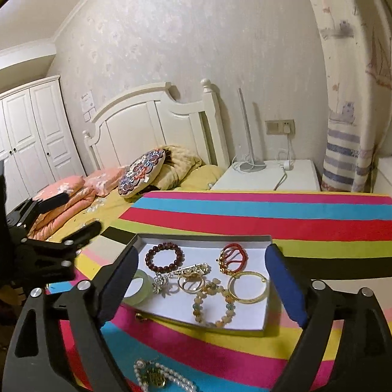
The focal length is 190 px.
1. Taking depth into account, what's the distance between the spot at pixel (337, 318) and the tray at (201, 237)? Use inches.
approx. 12.0 in
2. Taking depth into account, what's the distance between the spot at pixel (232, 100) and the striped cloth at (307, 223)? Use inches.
approx. 36.5 in
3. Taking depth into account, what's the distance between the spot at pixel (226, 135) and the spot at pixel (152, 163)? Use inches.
approx. 19.8 in
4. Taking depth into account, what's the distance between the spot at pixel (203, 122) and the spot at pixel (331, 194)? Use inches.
approx. 36.6 in
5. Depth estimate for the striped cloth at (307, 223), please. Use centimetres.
approx. 33.4 cm
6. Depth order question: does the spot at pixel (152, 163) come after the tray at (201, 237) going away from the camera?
yes
